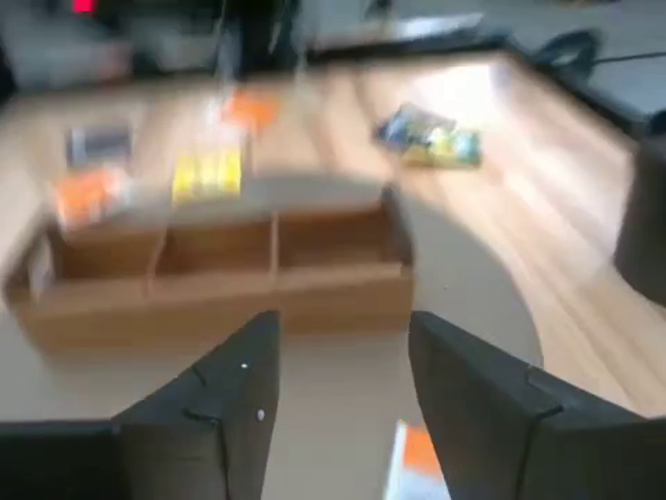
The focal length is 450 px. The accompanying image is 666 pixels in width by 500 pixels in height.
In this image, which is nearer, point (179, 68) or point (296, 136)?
point (296, 136)

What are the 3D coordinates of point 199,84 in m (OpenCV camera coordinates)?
(-0.191, -0.237, 0.631)

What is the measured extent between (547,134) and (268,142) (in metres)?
0.299

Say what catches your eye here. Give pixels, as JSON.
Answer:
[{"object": "tray", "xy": [215, 271]}]

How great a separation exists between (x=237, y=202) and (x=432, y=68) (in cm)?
38.4

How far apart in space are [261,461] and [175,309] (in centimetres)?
19.5

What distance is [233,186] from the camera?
0.422m

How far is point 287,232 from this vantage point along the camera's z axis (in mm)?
319

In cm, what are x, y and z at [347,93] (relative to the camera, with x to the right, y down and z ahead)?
(1.8, -20.3, 58.7)

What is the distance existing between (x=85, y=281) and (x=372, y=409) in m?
0.223

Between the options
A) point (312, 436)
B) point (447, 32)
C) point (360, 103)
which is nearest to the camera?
point (312, 436)

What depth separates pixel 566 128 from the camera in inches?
19.51

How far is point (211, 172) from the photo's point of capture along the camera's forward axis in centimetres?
43.8

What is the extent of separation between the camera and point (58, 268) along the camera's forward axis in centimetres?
29.9

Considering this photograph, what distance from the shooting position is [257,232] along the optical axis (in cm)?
31.6

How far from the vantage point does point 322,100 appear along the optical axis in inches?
22.48

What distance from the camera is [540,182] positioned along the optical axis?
42.0 cm

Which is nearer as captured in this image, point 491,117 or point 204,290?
point 204,290
